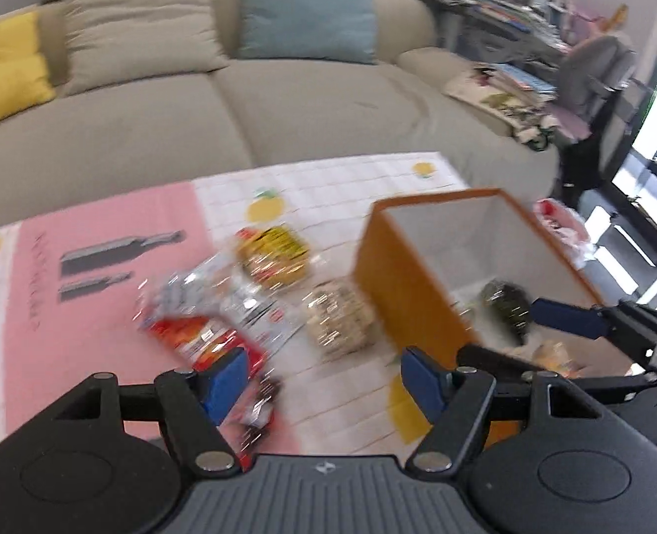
- measured depth of the spot at (158, 212): 0.475 m
- the desk at (75, 331) distance from viewpoint: 0.327 m
- the spot at (617, 141) camera range: 1.026 m
- the spot at (84, 173) or the spot at (242, 102) in front: The spot at (84, 173)
- camera-to-spot at (298, 66) distance: 0.946 m
- the spot at (527, 85) or the spot at (115, 352) nearer camera: The spot at (115, 352)
